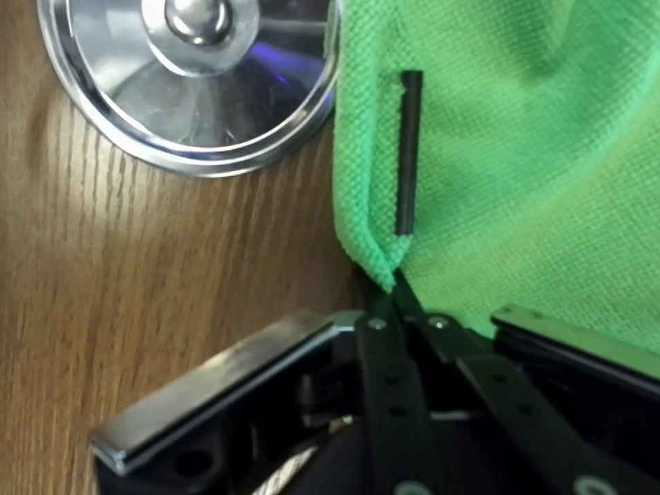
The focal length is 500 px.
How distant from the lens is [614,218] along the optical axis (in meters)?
0.177

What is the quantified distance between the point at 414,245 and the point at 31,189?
0.138 meters

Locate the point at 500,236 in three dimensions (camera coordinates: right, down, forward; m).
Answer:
(0.059, -0.004, 0.178)

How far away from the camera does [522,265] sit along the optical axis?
0.598 feet

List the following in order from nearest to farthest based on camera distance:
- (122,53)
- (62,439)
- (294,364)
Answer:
(294,364) < (122,53) < (62,439)

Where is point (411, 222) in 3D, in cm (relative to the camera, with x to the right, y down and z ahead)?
(2.7, -0.8, 17.2)

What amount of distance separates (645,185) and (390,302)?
9.8 cm

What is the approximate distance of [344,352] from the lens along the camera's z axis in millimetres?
126

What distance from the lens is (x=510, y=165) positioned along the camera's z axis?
0.565ft

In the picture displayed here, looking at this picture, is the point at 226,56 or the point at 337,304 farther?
the point at 337,304

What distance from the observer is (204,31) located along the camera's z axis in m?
0.160

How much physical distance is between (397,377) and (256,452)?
0.032 meters

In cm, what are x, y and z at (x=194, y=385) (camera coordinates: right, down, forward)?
(-2.8, 2.8, 10.2)

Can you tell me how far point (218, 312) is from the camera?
0.644 feet

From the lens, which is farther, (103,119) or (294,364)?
(103,119)

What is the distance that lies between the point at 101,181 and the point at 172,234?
0.031 meters

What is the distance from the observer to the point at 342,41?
149 millimetres

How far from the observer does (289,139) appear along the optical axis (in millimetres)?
173

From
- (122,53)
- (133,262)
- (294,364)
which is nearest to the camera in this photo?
(294,364)

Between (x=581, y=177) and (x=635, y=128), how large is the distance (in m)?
0.022

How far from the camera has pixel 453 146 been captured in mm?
173

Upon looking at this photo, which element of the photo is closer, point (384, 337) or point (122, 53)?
point (384, 337)

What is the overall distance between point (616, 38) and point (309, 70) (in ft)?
0.304
